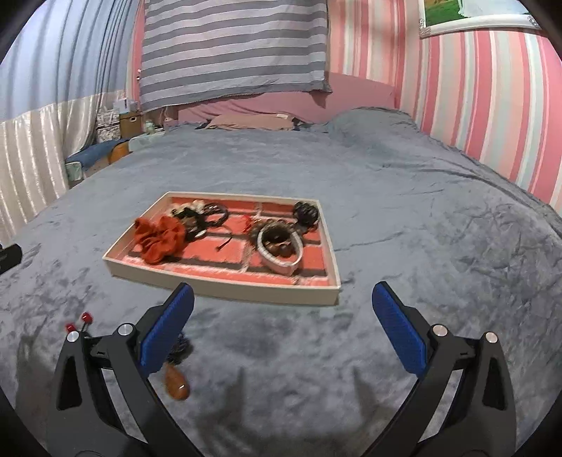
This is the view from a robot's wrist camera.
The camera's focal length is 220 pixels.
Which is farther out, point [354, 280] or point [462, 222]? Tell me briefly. Point [462, 222] sits farther back.
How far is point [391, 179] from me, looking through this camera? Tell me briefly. The depth is 63.8 cm.
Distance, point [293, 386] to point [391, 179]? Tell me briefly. Looks like 65.9 cm.
